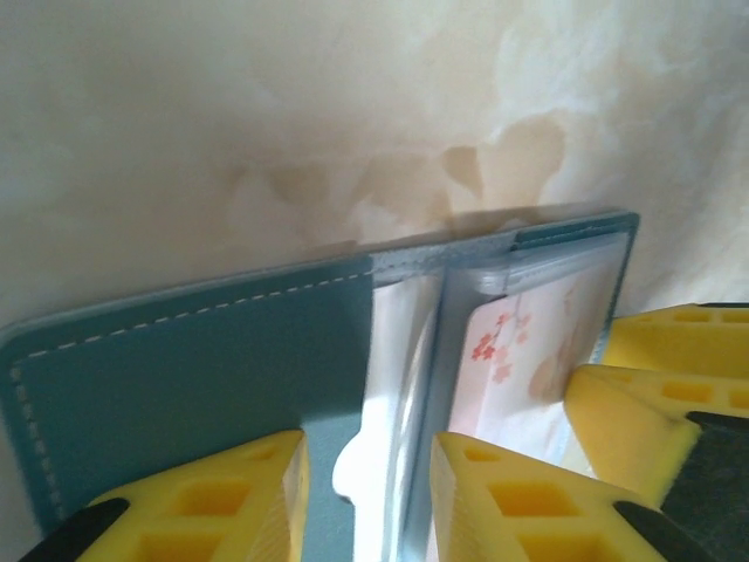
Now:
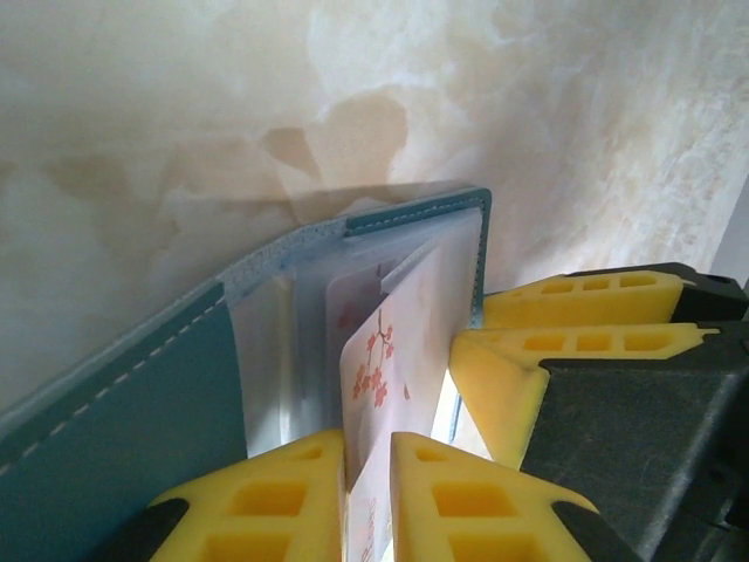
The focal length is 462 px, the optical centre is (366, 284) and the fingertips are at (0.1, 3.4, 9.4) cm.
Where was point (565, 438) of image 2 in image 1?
[712, 503]
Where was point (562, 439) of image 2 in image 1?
[707, 504]
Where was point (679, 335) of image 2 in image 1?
out of view
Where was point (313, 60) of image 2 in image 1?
[496, 82]
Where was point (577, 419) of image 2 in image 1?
[730, 485]
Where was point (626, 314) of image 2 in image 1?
out of view
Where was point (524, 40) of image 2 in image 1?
[685, 67]
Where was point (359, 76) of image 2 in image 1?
[533, 99]
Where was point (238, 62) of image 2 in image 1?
[435, 82]
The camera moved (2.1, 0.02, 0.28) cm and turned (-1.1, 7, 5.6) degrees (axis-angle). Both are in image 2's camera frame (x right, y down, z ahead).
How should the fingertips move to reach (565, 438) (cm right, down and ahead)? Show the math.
Match in image 1: (712, 503)
Lens distortion: small
Without the rotation = (712, 503) rotated by (1.1, -7, -5.6) degrees = (646, 446)
Parallax in x = 646 - 565 = 81 px
Pixels from centre = 646 - 366 = 280 px
Depth = (focal length × move right - pixels from centre × move ahead) / parallax = (462 × 2.1 - 280 × 0.28) / 81 = (970.2 - 78.4) / 81 = 891.8 / 81 = 11.0 cm
Right of the camera = (x - centre x) × depth / focal length = (565 - 366) × 11.0 / 462 = 4.7 cm
Down from the camera = (y - centre y) × depth / focal length = (438 - 284) × 11.0 / 462 = 3.7 cm
From the fingertips = (right, down, depth) - fingertips = (4.7, 3.7, 11.0) - (0.1, 3.4, 9.4) = (4.6, 0.3, 1.6) cm
If I closed now, would that point be between the fingertips? maybe
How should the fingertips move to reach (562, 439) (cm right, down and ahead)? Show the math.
Match in image 1: (707, 504)
Lens distortion: small
Without the rotation = (707, 504) rotated by (1.1, -7, -5.6) degrees = (642, 448)
Parallax in x = 642 - 562 = 80 px
Pixels from centre = 642 - 366 = 276 px
Depth = (focal length × move right - pixels from centre × move ahead) / parallax = (462 × 2.1 - 276 × 0.28) / 80 = (970.2 - 77.28) / 80 = 892.92 / 80 = 11.2 cm
Right of the camera = (x - centre x) × depth / focal length = (562 - 366) × 11.2 / 462 = 4.8 cm
Down from the camera = (y - centre y) × depth / focal length = (439 - 284) × 11.2 / 462 = 3.8 cm
From the fingertips = (right, down, depth) - fingertips = (4.8, 3.8, 11.2) - (0.1, 3.4, 9.4) = (4.7, 0.4, 1.8) cm
If I closed now, would that point be between the fingertips? no
